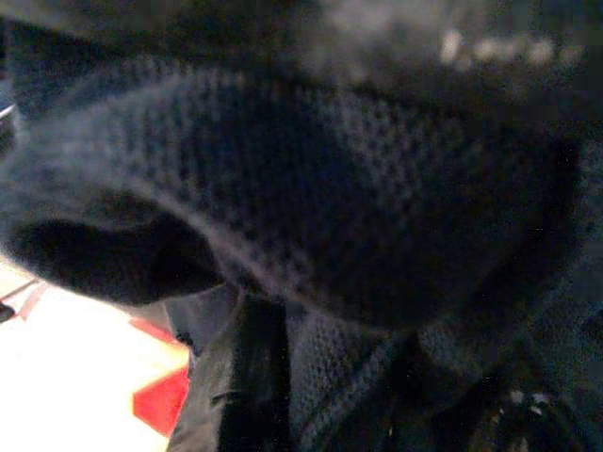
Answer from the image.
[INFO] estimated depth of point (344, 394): 5 cm
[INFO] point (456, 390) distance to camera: 6 cm
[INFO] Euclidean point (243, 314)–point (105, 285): 2 cm
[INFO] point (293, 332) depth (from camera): 6 cm
